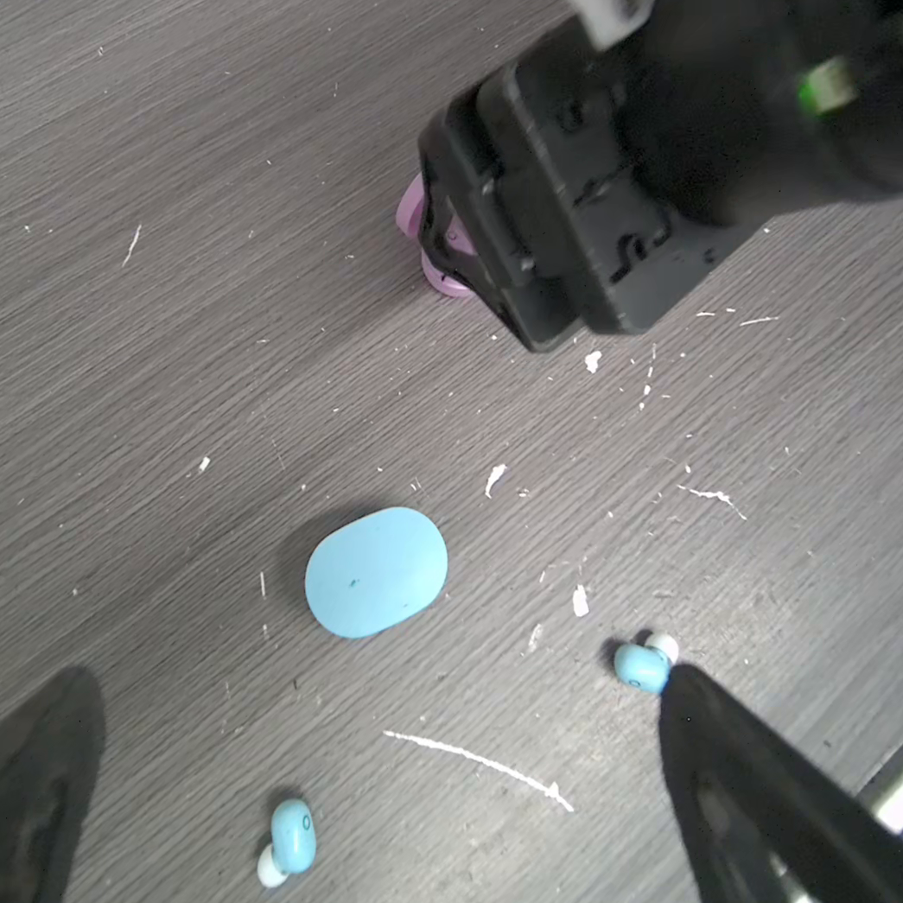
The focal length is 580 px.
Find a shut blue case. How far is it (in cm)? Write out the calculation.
Position in the image: (375, 571)
Endpoints: (308, 603), (443, 541)
Size in pixels = sqrt((443 - 308)^2 + (603 - 541)^2) = 149 px
Actual size: about 5.8 cm
Distance = focal length * actual size / size in pixels = 580 * 5.8 / 149 = 22.6 cm
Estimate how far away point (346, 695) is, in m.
0.239
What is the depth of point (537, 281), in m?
0.155
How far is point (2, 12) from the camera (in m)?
0.351
